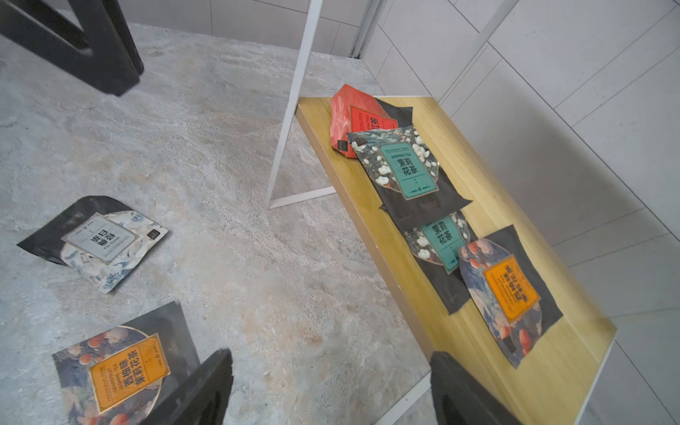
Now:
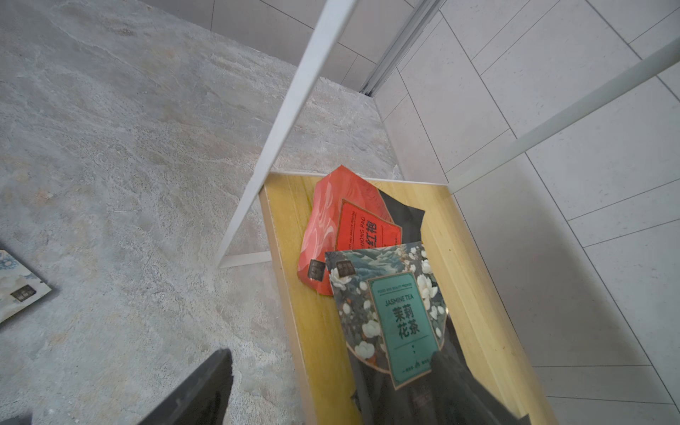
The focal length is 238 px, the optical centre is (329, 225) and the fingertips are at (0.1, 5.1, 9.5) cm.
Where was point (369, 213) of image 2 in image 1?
[371, 113]
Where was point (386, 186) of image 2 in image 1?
[381, 98]
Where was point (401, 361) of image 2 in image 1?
[408, 187]
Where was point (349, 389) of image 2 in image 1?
[377, 203]
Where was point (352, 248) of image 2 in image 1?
[363, 130]
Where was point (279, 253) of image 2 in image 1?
[317, 138]
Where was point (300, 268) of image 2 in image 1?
[332, 144]
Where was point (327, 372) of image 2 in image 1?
[362, 196]
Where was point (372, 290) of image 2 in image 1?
[381, 150]
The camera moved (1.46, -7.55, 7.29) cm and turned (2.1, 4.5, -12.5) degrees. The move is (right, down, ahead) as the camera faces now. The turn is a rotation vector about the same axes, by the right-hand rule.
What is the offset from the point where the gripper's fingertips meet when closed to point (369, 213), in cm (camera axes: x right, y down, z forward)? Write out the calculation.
In image 1: (371, 113)
Lens distortion: small, but non-square pixels can throw off triangulation
Depth ≈ 16.1 cm
Right of the camera = (x - centre x) * depth / focal length = (369 - 329) * 16.1 / 238 = 2.7 cm
Down from the camera = (y - centre y) * depth / focal length = (213 - 225) * 16.1 / 238 = -0.8 cm
From the fingertips = (right, down, depth) - fingertips = (2.7, -0.8, 16.1) - (0.1, 5.1, 9.5) = (2.6, -5.9, 6.6) cm
Between the fingers? no
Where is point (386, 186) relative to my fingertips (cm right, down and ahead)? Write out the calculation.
In image 1: (381, 98)
Lens distortion: small, but non-square pixels can throw off triangulation
Depth ≈ 20.6 cm
Right of the camera ≈ 4.9 cm
Down from the camera ≈ -3.2 cm
From the fingertips = (right, down, depth) - fingertips = (4.9, -3.2, 20.6) - (0.1, 5.1, 9.5) = (4.8, -8.3, 11.1) cm
Between the fingers? no
